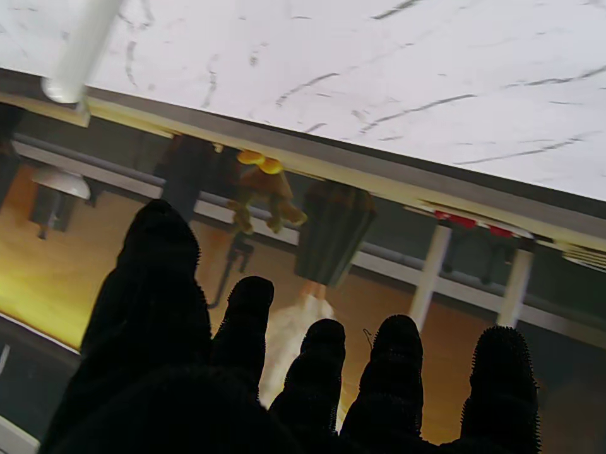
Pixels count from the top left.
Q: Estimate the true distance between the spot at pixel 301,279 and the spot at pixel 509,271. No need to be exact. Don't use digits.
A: thirty-four centimetres
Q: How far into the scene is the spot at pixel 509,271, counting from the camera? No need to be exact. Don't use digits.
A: fifty-six centimetres
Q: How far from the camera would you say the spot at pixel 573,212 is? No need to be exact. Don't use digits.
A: fifty-five centimetres
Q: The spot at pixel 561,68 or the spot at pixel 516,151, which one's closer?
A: the spot at pixel 561,68
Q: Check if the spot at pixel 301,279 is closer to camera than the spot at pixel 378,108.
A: no
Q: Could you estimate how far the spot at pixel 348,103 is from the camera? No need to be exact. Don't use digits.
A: thirty centimetres
